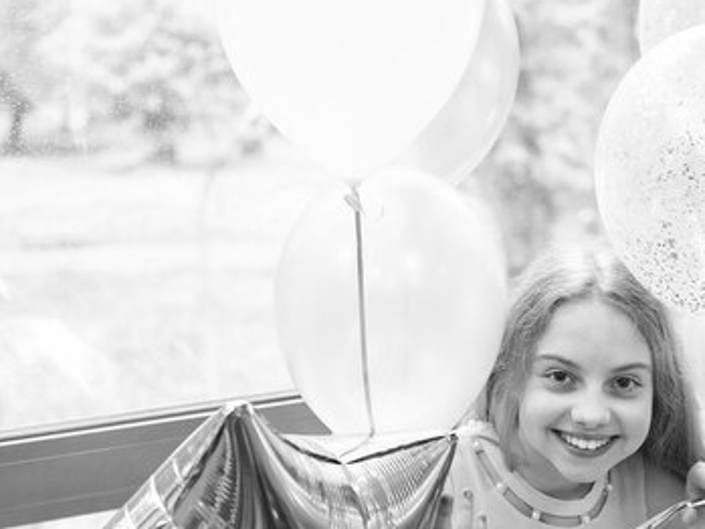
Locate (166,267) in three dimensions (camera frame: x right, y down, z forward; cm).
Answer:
(-23, 0, 157)

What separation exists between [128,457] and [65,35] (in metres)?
0.49

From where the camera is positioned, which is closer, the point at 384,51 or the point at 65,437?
the point at 384,51

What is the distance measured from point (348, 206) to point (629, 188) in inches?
9.1

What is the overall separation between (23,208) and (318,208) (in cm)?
52

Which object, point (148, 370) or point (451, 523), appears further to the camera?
point (148, 370)

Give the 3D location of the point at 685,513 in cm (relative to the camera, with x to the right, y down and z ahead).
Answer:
(31, 23, 119)

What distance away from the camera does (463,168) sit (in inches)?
47.2

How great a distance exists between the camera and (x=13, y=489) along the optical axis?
1.44 meters

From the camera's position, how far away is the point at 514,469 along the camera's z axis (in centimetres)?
120

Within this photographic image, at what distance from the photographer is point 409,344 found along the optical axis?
1029mm

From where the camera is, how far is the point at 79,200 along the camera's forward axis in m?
1.51

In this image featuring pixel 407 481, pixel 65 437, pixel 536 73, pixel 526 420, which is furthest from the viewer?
pixel 536 73

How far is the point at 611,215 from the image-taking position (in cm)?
103

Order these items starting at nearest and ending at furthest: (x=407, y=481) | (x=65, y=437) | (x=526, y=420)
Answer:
(x=407, y=481) < (x=526, y=420) < (x=65, y=437)

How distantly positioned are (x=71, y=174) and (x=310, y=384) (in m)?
0.56

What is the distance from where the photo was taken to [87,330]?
5.02 feet

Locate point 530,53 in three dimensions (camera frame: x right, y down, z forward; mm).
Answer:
(244, -289, 1753)

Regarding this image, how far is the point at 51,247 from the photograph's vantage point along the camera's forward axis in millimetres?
1502

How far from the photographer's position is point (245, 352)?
162 centimetres

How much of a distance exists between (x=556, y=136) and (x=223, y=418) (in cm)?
110

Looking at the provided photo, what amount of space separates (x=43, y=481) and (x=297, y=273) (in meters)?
0.56

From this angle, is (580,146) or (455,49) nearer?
(455,49)
